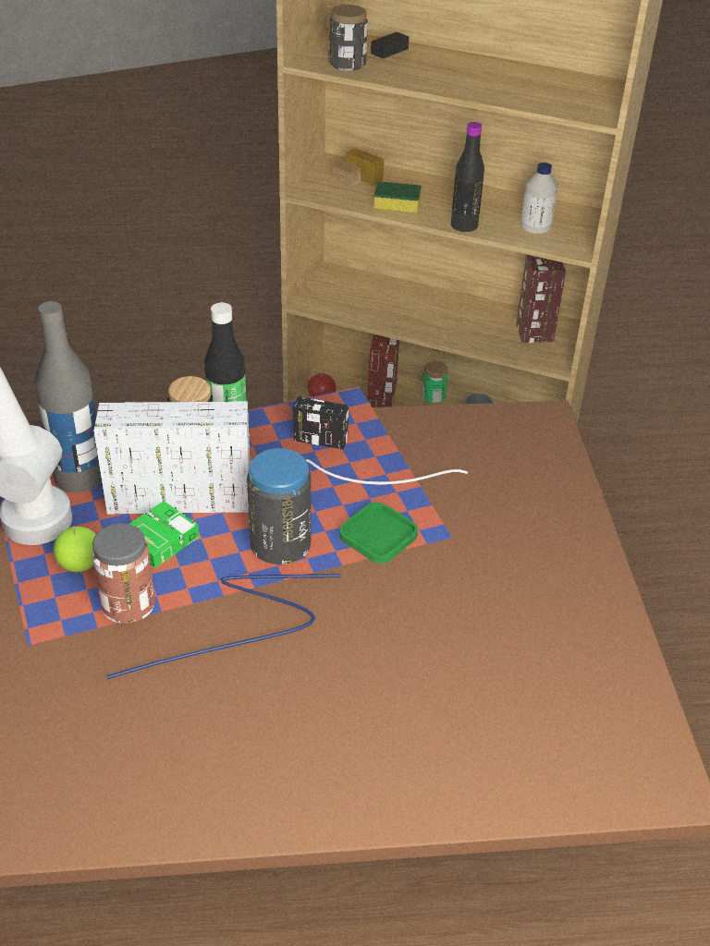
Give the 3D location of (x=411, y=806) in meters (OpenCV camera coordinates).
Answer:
(0.066, 0.385, 1.336)

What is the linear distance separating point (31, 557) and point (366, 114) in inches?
58.63

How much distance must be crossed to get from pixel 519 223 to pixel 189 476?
1.212m

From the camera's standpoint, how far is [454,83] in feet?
7.740

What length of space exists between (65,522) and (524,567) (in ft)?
2.137

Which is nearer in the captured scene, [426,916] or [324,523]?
[324,523]

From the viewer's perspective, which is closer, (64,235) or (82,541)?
(82,541)

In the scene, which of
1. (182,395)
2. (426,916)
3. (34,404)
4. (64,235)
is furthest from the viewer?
(64,235)

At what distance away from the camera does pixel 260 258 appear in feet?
11.644

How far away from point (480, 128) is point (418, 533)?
1.069 metres

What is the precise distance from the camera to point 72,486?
1.703m

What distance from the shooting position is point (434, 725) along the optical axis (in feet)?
4.660

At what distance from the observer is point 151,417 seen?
1596 mm

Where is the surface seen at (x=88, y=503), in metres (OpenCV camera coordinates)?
(-0.391, 0.044, 1.696)

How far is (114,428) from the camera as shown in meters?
1.576

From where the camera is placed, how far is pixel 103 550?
145.3cm

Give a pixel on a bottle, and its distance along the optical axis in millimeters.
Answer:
[67, 405], 1603 millimeters

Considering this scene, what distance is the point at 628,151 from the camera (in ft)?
7.904
